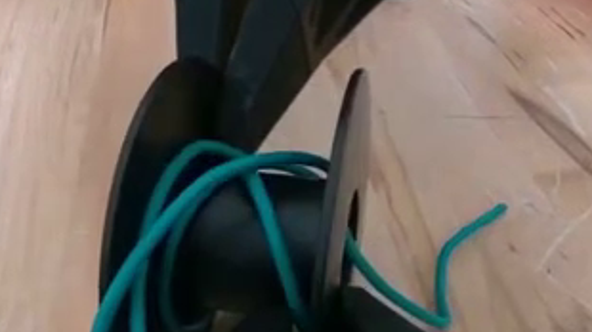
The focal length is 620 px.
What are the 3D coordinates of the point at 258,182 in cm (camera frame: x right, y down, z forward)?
(-0.7, 0.3, 11.0)

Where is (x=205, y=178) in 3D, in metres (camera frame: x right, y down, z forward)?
(-0.016, 0.002, 0.107)

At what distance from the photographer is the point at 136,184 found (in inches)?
3.94

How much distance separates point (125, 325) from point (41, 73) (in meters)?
0.173

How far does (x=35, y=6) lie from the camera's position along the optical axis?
29.0 cm

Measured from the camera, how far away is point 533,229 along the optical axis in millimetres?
166

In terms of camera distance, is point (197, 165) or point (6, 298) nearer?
point (197, 165)

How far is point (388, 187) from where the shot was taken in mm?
181

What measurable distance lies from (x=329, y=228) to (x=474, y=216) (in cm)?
8.8

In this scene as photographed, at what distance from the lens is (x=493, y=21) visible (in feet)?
0.850

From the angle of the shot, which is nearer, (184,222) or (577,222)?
(184,222)

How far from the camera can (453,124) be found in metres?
0.204

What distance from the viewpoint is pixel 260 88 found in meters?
0.128

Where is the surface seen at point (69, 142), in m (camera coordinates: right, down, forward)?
(-0.076, -0.008, 0.204)

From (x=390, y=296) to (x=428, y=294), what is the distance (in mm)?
13

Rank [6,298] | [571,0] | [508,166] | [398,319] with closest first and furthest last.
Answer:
[398,319] < [6,298] < [508,166] < [571,0]

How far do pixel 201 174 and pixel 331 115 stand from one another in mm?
103

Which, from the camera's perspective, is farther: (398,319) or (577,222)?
(577,222)

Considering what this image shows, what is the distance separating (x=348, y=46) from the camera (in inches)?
9.71

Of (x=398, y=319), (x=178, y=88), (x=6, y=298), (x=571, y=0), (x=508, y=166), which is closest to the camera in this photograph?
(x=398, y=319)

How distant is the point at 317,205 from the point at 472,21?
17.8 centimetres

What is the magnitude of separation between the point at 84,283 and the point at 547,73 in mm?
172

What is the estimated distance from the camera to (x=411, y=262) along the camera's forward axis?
0.158 m
